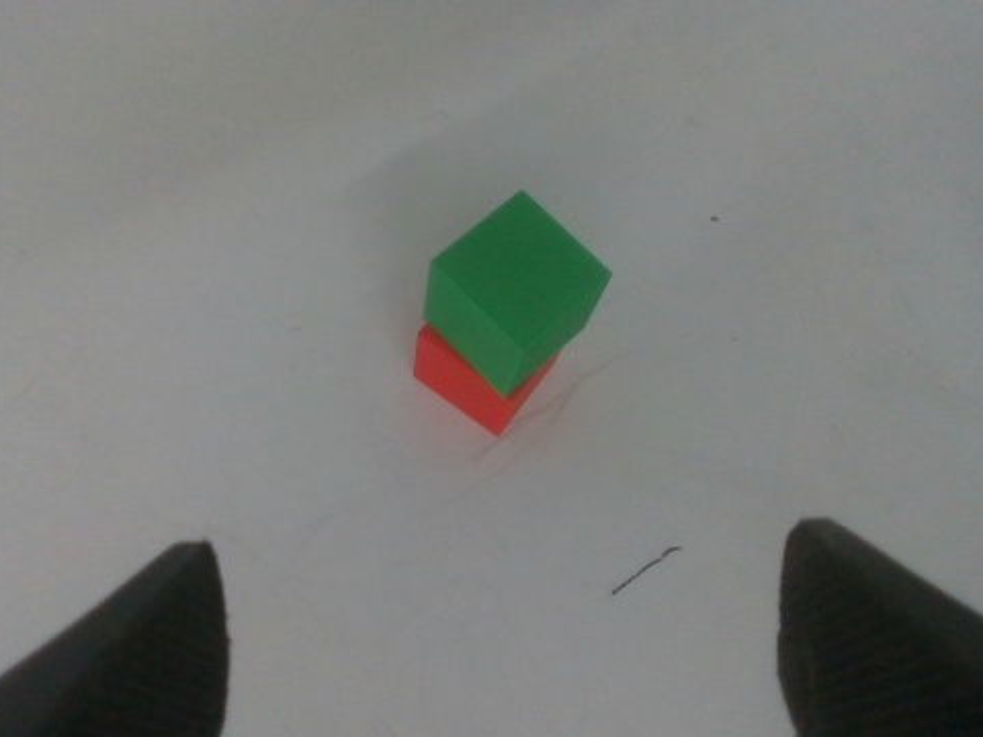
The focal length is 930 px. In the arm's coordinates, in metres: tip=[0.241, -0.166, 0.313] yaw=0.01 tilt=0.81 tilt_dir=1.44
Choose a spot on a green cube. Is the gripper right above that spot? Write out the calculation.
Green cube: pixel (515, 279)
Going straight down, the gripper lands: below the image
Gap right in the image ≈ 0.035 m
Gap up in the image ≈ 0.153 m
Image right, in the arm's axes = (cos(yaw), sin(yaw)) = (cos(0.01), sin(0.01)) = (1.000, 0.010)
Image up, in the arm's axes = (-sin(yaw), cos(yaw)) = (-0.010, 1.000)
Move = gap right * image right + gap up * image up = 0.035 * (1.000, 0.010) + 0.153 * (-0.010, 1.000) = (0.033, 0.153) m
Target = tip + move = (0.241, -0.166) + (0.033, 0.153) = (0.274, -0.013) m
Length of the move = sqrt(0.033^2 + 0.153^2) = 0.157 m
Lined up (within 0.02 m)? 0.157 >= 0.02, so no
